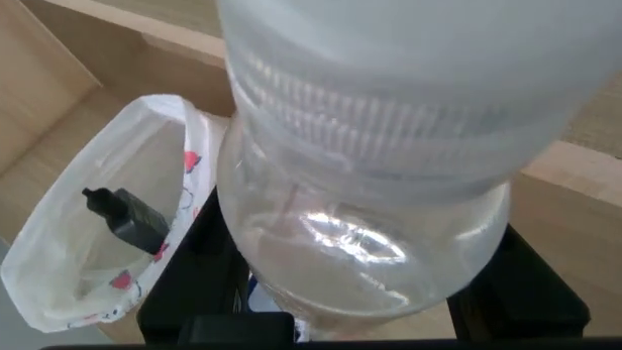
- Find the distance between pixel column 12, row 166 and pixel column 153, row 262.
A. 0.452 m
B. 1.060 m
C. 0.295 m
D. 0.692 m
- A
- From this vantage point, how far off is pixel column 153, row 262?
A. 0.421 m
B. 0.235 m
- A
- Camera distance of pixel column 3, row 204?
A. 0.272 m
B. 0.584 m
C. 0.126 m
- B
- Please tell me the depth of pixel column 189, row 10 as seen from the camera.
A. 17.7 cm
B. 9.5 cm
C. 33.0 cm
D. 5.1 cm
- C
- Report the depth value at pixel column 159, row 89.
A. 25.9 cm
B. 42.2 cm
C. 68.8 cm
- C
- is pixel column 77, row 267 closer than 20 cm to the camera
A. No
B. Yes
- A
